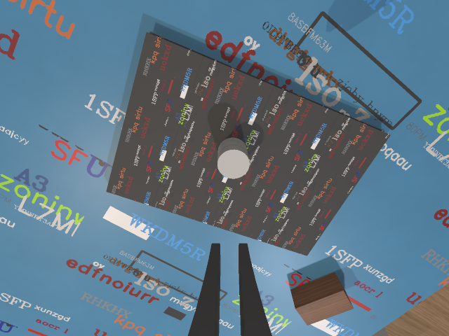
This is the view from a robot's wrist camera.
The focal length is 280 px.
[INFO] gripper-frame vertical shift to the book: 0.2 in up
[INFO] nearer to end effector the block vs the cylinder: the cylinder
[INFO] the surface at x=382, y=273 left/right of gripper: right
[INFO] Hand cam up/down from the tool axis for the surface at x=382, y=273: down
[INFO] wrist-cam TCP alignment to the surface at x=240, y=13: 0.3 in right and 3.8 in up
